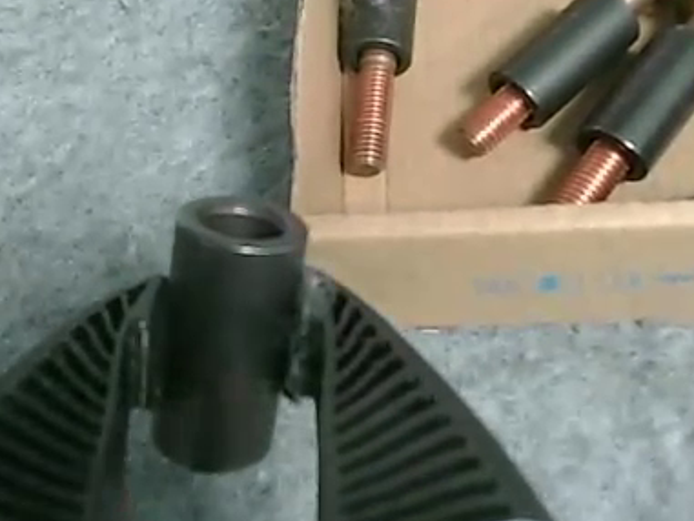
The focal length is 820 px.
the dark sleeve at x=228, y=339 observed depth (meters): 0.115
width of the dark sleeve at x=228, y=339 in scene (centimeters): 2.3
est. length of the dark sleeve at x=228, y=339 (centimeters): 4.0
